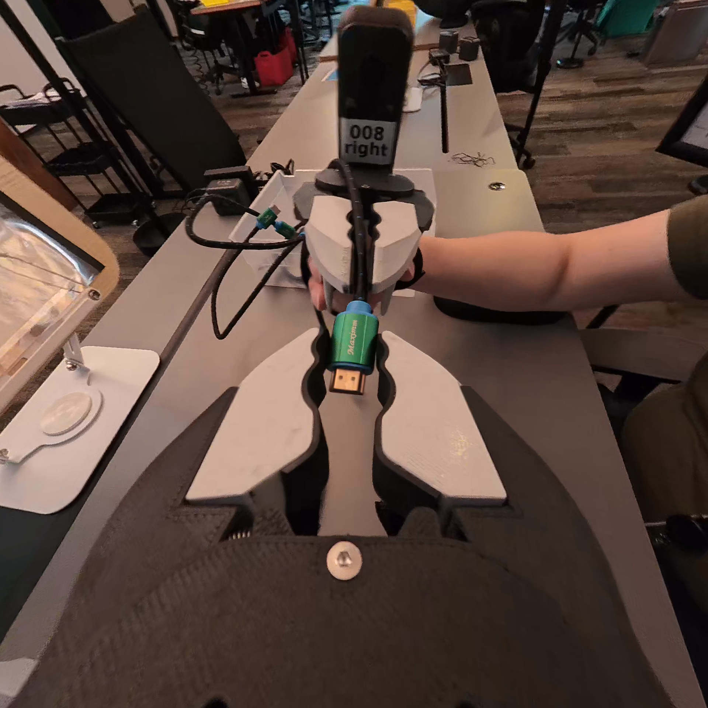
Point (317, 360) has a depth from the camera of 10.6cm.
The distance from the camera to point (396, 640) is 4.2cm.
Looking through the camera, point (164, 90) is about 83.4cm away.
From the viewpoint of this photo, point (254, 50) is 356.8cm away.
The distance from the camera to point (643, 489) comes out to 35.7cm.
Point (95, 355) lies at roughly 46.3cm from the camera.
The camera sees point (160, 177) at a depth of 250.4cm.
